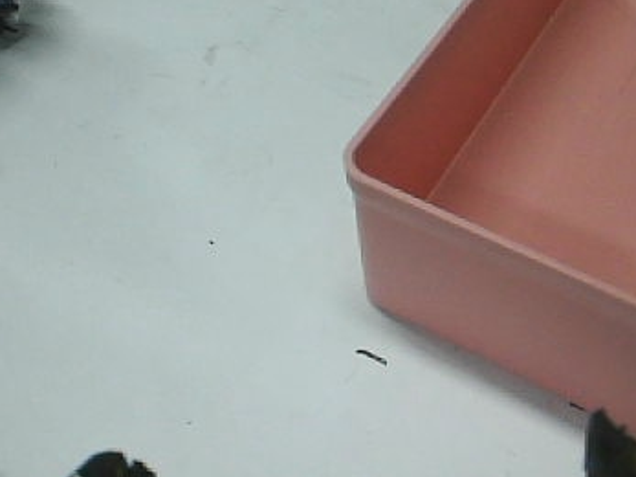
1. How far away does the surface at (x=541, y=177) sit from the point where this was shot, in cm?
About 46.8 centimetres
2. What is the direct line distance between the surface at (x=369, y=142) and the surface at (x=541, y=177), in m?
About 0.143 metres
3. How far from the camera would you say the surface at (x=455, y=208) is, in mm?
About 457 millimetres
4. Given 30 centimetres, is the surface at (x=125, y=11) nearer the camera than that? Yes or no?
No
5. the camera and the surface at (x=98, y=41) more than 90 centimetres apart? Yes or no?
No
